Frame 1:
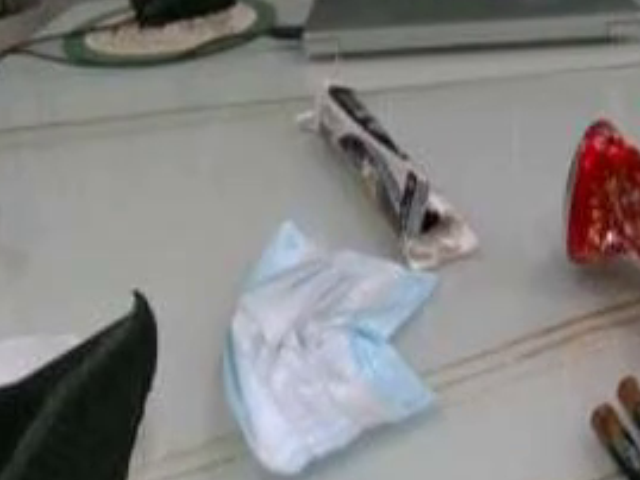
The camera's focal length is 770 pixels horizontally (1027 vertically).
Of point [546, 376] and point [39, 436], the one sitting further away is point [546, 376].
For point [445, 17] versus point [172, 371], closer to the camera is point [172, 371].
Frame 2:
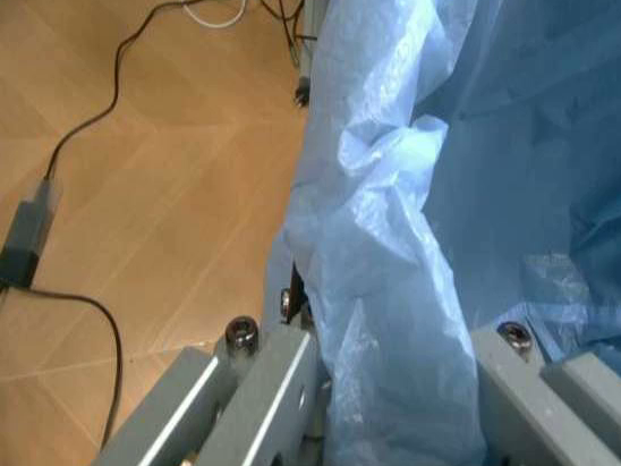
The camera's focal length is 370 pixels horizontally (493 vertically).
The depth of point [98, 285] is 0.740 m.
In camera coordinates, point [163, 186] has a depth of 0.828 m.
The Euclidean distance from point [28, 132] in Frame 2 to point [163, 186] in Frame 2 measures 0.315 m.
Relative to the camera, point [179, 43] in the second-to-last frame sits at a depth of 0.775 m.
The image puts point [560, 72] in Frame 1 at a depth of 0.617 m.
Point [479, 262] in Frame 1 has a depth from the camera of 0.400 m.
